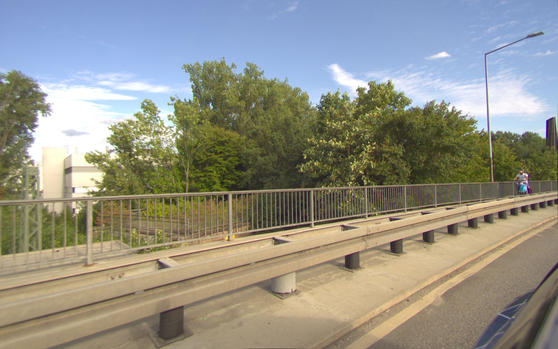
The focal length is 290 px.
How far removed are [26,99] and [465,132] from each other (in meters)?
89.7

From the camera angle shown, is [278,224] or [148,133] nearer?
[278,224]

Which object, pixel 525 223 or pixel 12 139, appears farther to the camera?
pixel 12 139

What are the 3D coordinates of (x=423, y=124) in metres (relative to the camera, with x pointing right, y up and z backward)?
(10.25, 3.10, -19.88)

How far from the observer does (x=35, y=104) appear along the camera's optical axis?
240ft

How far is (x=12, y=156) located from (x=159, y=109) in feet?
201

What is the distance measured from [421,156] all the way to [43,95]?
9280cm

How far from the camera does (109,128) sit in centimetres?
3206

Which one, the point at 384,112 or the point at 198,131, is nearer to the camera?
the point at 384,112

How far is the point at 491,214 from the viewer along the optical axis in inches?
330

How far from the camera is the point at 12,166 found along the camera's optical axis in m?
68.3

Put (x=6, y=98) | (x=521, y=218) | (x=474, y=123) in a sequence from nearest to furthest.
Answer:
(x=521, y=218) < (x=474, y=123) < (x=6, y=98)

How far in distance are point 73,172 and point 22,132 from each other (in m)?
14.6

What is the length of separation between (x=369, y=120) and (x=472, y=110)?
21.3ft

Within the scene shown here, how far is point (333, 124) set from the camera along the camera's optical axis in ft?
61.6

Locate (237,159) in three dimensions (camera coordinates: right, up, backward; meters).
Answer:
(-5.02, 1.51, -38.22)

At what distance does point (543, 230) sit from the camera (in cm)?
752

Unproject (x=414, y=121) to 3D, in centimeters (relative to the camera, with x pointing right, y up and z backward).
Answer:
(855, 293, -1768)

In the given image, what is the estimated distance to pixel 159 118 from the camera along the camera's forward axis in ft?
107

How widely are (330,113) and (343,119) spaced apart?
4.35m

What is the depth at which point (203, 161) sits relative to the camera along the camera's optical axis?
3661 cm

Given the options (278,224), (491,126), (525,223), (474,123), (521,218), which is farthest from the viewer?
(278,224)

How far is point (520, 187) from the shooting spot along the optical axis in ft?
50.7
